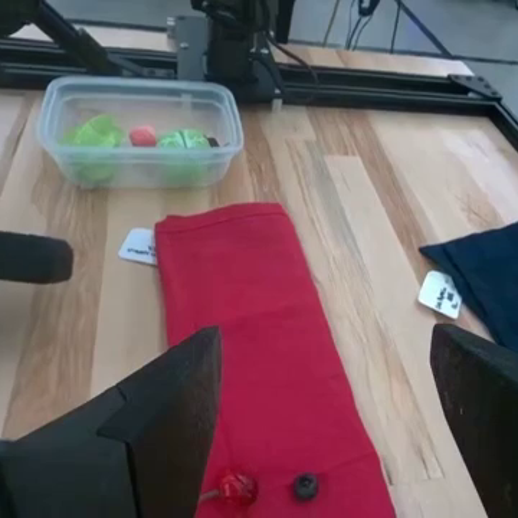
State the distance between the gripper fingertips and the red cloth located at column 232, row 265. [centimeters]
27.0 cm
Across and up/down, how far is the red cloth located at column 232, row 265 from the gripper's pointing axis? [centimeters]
left 5.2 cm; down 7.9 cm
